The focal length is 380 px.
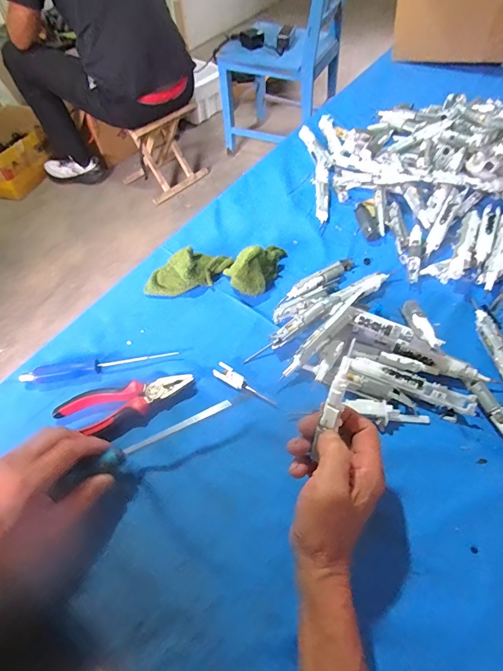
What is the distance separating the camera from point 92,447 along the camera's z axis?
358 mm

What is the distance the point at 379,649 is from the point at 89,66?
5.511ft

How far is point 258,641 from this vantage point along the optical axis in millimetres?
308

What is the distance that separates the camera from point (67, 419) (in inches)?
17.13

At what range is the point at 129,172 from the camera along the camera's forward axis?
5.682ft

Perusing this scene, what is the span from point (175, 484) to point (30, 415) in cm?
20.3

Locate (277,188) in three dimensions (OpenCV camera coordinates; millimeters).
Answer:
(46, -259, 660)

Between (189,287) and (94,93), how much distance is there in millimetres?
1257

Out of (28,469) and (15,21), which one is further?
(15,21)

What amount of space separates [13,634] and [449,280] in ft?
2.120

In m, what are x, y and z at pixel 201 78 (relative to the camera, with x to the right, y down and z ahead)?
(-0.255, -1.308, 1.914)

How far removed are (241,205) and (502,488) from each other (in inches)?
20.74

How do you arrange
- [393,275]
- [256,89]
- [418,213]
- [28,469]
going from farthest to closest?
[256,89] > [418,213] > [393,275] > [28,469]

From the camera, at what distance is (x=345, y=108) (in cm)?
81.9

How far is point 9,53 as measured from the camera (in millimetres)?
1355

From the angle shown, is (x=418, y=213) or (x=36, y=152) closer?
(x=418, y=213)

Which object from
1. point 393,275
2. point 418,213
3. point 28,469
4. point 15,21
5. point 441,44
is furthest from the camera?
point 15,21

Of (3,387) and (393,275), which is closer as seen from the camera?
(3,387)

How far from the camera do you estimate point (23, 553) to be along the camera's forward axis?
32.1cm

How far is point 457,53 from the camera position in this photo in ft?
2.836

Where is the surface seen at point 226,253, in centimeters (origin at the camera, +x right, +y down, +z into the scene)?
(-3.9, -12.7, 58.3)

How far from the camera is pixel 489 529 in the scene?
13.92 inches

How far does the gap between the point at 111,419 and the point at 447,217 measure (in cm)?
54.1
